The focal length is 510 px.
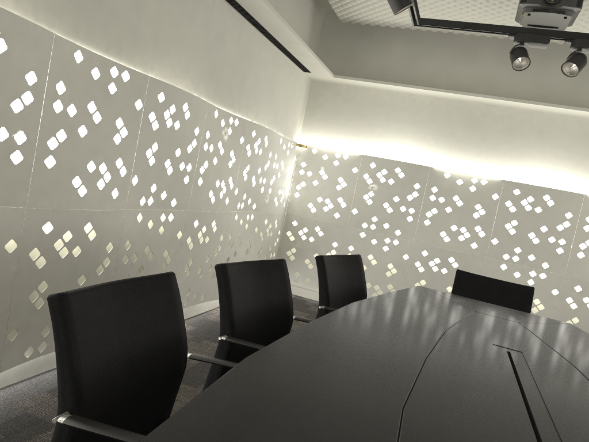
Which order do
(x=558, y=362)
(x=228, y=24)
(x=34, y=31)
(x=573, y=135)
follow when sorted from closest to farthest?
(x=558, y=362)
(x=34, y=31)
(x=228, y=24)
(x=573, y=135)

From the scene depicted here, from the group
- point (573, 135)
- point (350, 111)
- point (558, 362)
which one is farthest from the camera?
point (350, 111)

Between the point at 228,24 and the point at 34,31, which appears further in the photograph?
the point at 228,24

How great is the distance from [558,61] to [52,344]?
4.17 m

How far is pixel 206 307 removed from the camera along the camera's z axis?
12.2ft

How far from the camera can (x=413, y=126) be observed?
4.52 m

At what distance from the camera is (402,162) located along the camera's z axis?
14.4 ft

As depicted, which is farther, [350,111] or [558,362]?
[350,111]

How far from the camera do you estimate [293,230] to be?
15.5 ft

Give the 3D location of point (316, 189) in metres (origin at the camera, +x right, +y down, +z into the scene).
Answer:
(0.20, -0.29, 4.65)

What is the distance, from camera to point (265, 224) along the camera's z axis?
448 cm

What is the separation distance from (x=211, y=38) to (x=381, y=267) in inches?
95.8

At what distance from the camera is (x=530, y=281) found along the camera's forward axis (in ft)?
13.9

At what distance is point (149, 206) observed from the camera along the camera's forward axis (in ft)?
8.85

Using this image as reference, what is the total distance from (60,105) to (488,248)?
3394mm

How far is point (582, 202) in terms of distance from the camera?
3.98 metres

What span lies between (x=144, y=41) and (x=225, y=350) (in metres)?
1.60

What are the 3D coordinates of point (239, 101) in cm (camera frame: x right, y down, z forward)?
(-38, -82, 351)

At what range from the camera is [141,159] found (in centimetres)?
252

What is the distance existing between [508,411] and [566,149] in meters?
3.63

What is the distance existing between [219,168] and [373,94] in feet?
6.43

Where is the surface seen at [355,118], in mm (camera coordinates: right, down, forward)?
(556, -936, 4676)
